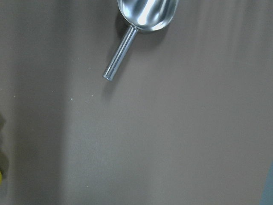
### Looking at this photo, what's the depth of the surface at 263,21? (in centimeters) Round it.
39 cm

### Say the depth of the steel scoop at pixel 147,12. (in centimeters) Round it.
34 cm

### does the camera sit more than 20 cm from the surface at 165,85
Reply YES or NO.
YES

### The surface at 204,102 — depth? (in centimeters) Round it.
40 cm

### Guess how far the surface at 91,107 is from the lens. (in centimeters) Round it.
37 cm

